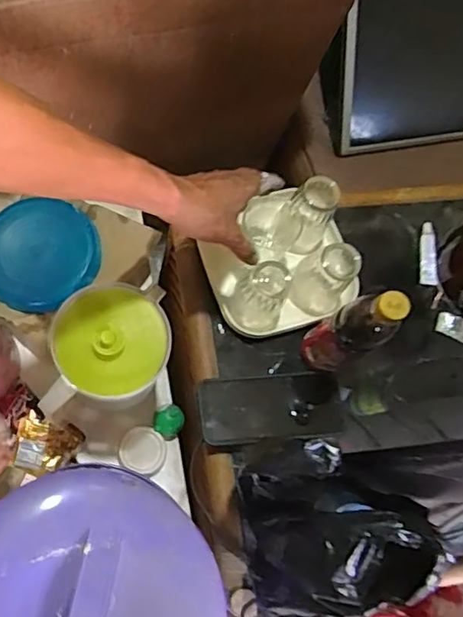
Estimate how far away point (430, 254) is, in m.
0.761
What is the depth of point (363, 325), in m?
0.592
